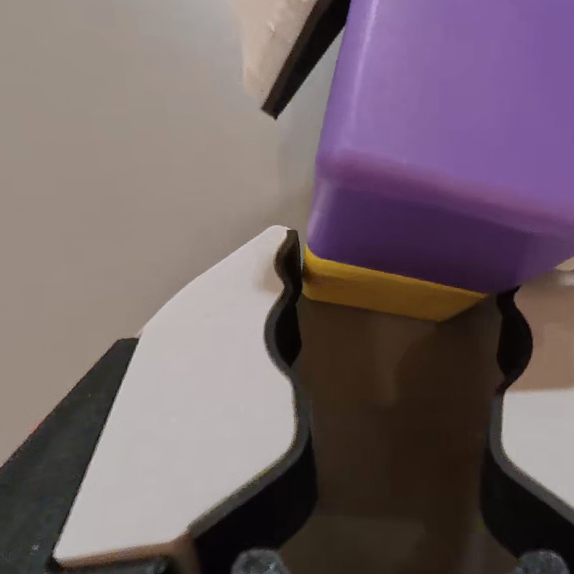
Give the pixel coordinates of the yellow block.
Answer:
[385,291]

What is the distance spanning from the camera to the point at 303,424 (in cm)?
7.8

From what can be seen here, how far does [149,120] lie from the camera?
0.525ft

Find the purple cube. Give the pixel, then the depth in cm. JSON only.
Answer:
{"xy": [469, 105], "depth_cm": 6.8}

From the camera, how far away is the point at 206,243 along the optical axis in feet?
0.50

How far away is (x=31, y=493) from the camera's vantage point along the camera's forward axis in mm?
77

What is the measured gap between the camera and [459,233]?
75 millimetres

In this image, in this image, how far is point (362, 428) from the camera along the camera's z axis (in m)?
0.14

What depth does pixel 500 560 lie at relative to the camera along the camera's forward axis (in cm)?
13.4

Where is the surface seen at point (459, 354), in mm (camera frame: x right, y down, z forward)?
(49, 19, 145)

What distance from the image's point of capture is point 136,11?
167 millimetres
